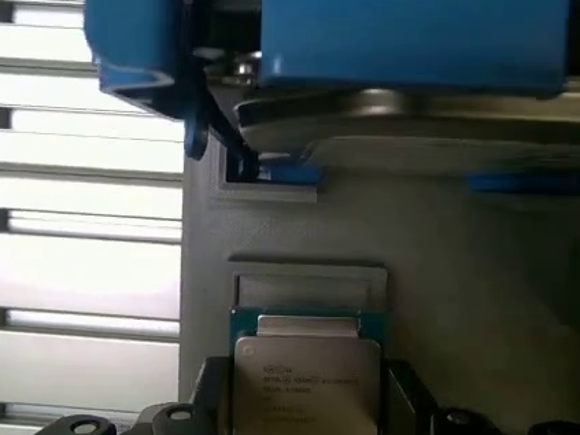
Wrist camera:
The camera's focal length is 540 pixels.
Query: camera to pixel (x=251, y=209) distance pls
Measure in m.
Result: 0.201 m, roughly.
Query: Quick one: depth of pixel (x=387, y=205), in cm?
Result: Approximately 20.2 cm.
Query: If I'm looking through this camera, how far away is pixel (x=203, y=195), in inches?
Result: 7.9 in from the camera.
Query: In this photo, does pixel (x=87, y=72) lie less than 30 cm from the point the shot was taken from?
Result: yes
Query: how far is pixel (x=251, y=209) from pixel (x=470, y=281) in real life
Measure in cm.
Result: Somewhere around 8.6 cm.
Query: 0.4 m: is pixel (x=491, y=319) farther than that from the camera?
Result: no
